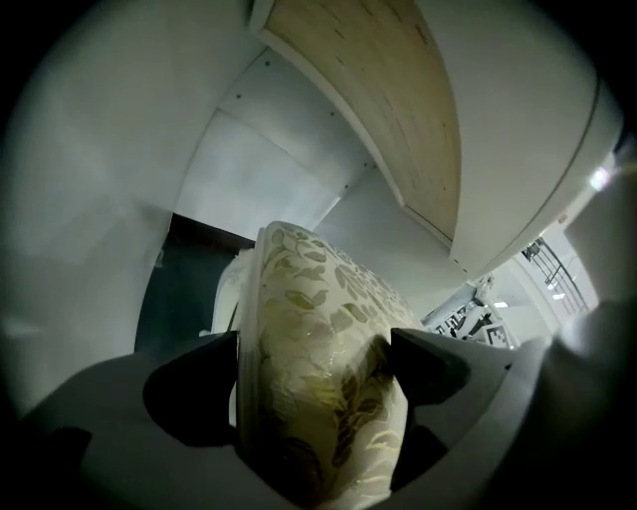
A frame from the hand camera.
Q1. Compute the norm of the vector from point (308, 197) to the spot at pixel (318, 340). Use a full sentence.
A1. The straight-line distance between point (308, 197) and the spot at pixel (318, 340) is 62.9 cm.

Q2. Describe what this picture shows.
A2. A wide-angle view shows dark gripper fingers on either side of a cream, leaf-patterned fabric item, with pale walls and a light wood-coloured panel around it.

Q3. Of the spot at pixel (318, 340) and point (414, 218), which lies nearer to the camera? Use a full sentence.
A3. Between the spot at pixel (318, 340) and point (414, 218), the one closer to the camera is the spot at pixel (318, 340).

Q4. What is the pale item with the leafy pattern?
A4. A padded, fabric-covered item

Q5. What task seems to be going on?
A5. The gripper seems to be gripping or moving an item held between its fingers.

